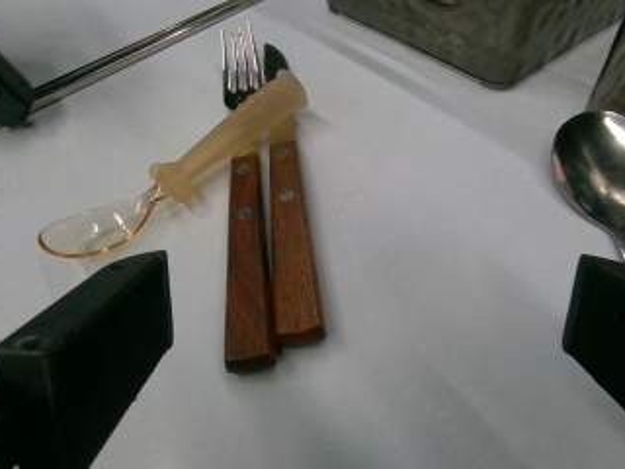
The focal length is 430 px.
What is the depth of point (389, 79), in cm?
23.2
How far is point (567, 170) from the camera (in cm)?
16.4
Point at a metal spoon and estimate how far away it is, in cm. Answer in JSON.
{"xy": [602, 155], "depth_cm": 16.2}
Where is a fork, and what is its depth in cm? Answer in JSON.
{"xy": [250, 346], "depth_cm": 13.1}
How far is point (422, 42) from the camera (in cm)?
23.9
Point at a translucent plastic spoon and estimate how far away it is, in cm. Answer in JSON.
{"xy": [81, 237], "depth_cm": 16.6}
